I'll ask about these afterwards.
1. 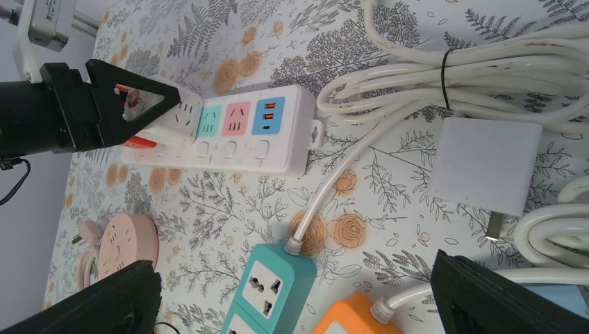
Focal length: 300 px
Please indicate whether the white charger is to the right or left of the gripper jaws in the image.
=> right
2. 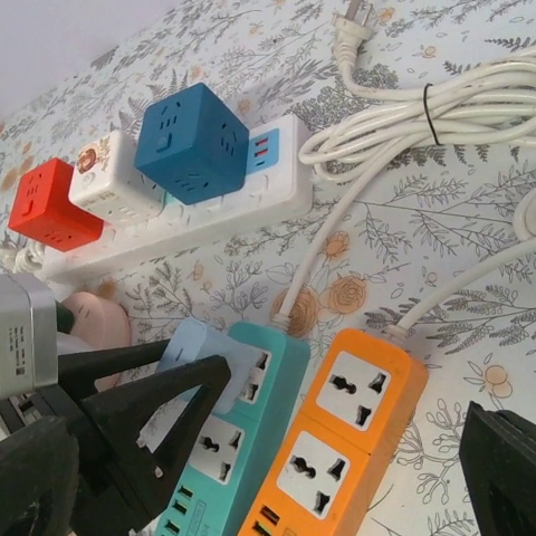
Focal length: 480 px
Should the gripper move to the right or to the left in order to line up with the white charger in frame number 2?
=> left
